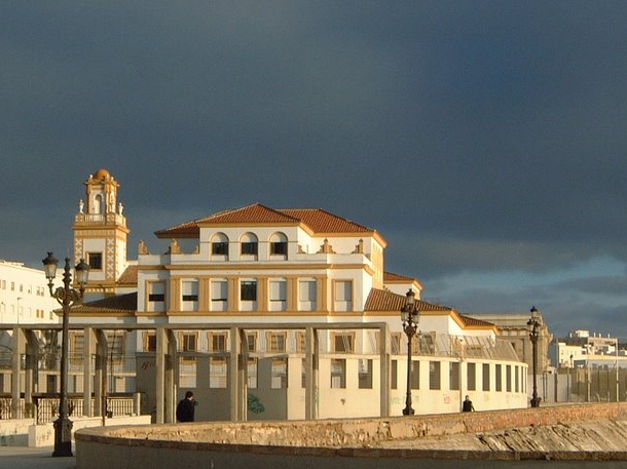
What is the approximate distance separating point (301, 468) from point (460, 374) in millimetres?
62751

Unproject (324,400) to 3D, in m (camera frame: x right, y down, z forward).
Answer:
(0.65, 10.03, 74.05)

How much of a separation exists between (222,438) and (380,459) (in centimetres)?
1375

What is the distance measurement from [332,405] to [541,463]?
2330 inches

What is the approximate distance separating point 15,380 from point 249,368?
1077 inches

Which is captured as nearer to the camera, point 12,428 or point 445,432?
point 12,428

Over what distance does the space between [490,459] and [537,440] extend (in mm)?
43277

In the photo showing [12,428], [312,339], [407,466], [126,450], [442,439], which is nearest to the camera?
[407,466]

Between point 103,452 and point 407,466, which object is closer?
point 407,466

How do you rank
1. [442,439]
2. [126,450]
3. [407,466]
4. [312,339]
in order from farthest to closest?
[312,339] → [442,439] → [126,450] → [407,466]

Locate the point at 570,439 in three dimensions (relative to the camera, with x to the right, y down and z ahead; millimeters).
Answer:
(12668, 10128, 60859)

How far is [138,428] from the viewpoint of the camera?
24.1 m

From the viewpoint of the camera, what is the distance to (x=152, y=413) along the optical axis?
6315 centimetres

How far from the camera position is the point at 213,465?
56.6 ft

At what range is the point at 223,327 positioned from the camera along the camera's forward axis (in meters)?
63.2

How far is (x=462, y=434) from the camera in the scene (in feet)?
160

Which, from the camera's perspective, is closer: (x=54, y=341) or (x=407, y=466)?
(x=407, y=466)

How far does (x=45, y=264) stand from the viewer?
29.3m

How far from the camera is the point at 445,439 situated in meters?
46.4

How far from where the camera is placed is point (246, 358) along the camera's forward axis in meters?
57.5

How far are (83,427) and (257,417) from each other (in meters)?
35.9

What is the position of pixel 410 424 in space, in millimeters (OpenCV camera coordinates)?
(3454, 6769, 43820)

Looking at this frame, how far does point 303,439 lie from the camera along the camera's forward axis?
114 feet
